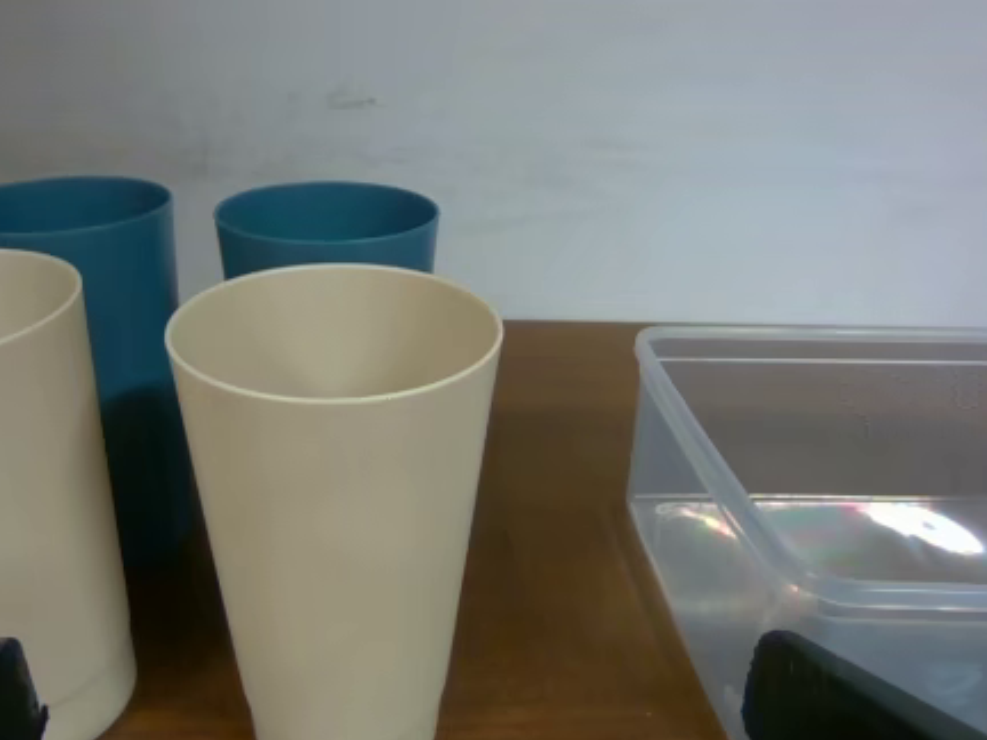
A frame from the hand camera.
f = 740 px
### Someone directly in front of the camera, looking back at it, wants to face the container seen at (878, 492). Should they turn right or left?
left

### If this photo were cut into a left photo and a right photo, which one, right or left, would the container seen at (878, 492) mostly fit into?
right

